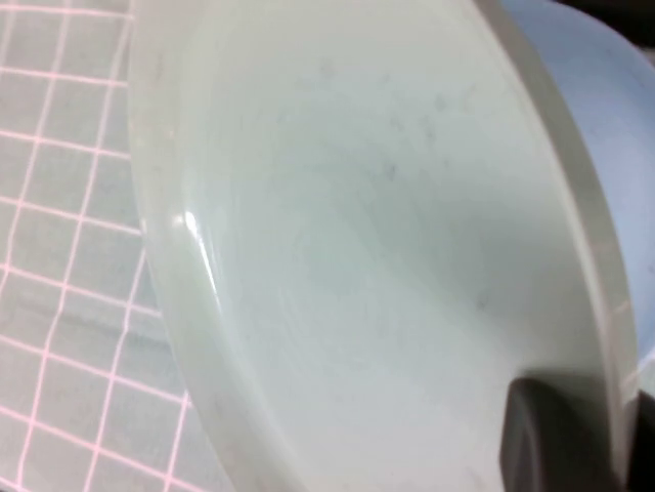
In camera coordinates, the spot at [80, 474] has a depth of 361 mm.
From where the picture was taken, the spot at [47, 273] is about 381 mm away.
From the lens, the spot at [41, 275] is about 383 mm away.
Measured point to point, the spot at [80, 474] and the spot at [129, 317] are 96 mm apart.
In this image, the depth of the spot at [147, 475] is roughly 345 mm.
